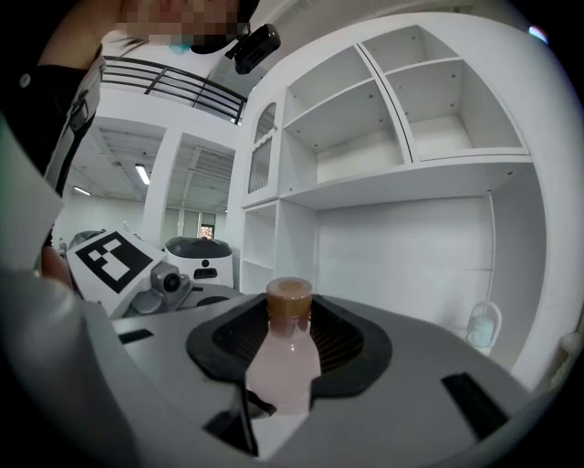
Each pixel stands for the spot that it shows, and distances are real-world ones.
**Question:** Give me the direct distance from pixel (x=300, y=149) to pixel (x=271, y=226).
**Answer:** 43.1 centimeters.

**Question:** need distance pixel (x=260, y=104) to pixel (x=393, y=247)
**Answer:** 207.7 centimeters.

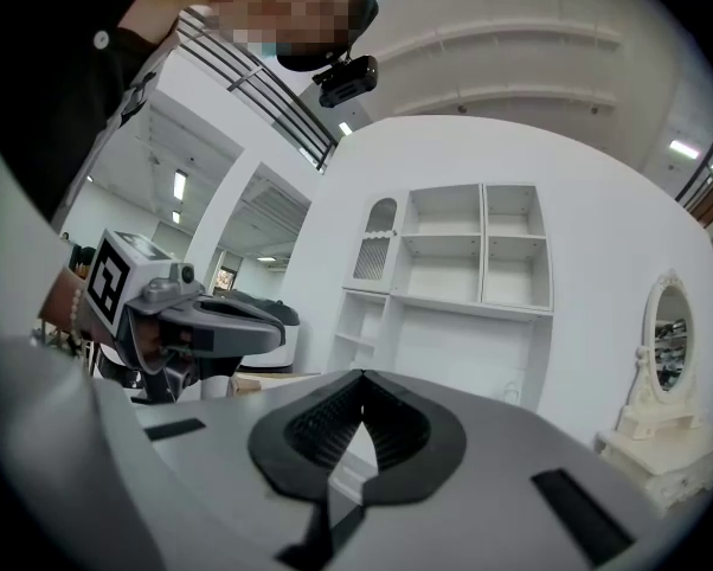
**Question:** Give me the direct distance from pixel (x=275, y=167) to pixel (x=287, y=201).
**Answer:** 80.1 centimeters.

**Question:** need distance pixel (x=476, y=161) to pixel (x=276, y=223)
**Answer:** 332.2 centimeters.

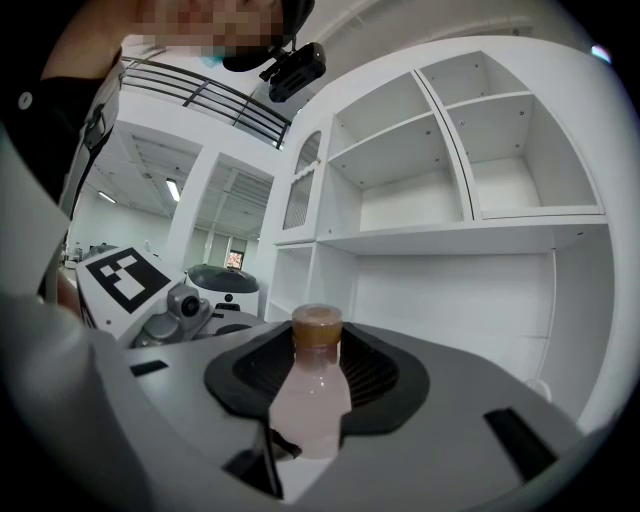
**Question:** Give me the direct distance from pixel (x=427, y=262) to pixel (x=246, y=224).
**Answer:** 505.2 centimeters.

**Question:** need distance pixel (x=366, y=170) to pixel (x=235, y=175)
**Answer:** 238.3 centimeters.

